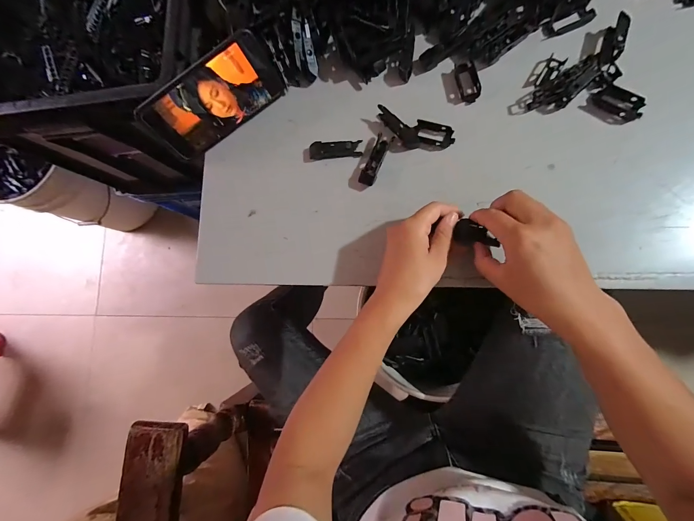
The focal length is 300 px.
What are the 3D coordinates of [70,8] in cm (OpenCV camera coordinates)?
(-44.0, -40.1, 46.9)

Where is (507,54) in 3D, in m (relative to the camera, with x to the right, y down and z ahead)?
(0.189, -0.243, 0.348)

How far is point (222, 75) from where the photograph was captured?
0.35m

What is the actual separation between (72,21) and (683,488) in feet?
3.03

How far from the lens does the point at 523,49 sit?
1.141 feet

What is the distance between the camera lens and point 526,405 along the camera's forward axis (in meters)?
0.40

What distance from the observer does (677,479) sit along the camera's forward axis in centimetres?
23.6

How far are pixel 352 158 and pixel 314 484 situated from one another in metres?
0.35

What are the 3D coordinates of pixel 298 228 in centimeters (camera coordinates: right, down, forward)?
(-6.3, -4.1, 37.9)

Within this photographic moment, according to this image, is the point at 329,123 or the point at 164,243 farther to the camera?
the point at 164,243

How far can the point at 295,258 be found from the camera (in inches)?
14.68

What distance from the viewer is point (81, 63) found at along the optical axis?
438 millimetres

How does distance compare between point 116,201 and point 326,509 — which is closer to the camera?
point 326,509

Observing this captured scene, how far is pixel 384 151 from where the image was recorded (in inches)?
14.15

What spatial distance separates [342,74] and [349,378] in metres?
0.37

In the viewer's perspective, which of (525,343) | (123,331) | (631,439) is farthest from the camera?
(123,331)

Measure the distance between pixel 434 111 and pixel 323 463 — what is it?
408mm

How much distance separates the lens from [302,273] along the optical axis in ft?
1.22

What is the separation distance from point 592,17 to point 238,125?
0.45m

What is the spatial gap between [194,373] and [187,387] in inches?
1.84

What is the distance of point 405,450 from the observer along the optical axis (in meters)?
0.41

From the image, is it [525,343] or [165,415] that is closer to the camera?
[525,343]

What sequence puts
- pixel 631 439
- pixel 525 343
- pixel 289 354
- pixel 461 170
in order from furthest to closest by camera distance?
1. pixel 289 354
2. pixel 525 343
3. pixel 461 170
4. pixel 631 439
